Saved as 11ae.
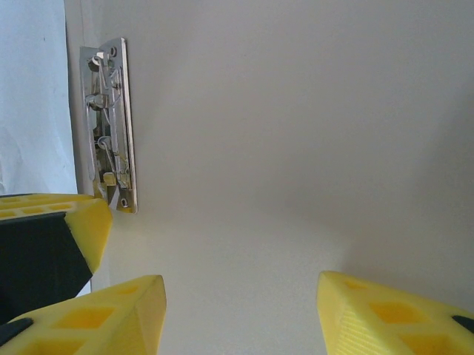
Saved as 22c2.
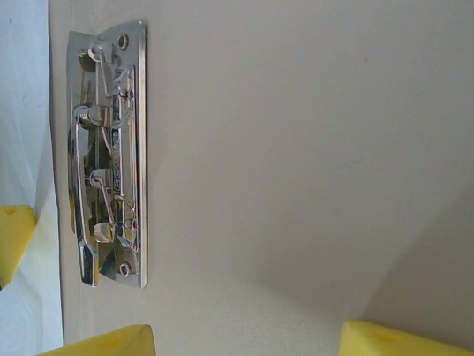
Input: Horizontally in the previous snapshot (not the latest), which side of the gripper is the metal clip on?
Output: left
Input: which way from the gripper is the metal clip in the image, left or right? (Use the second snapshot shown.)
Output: left
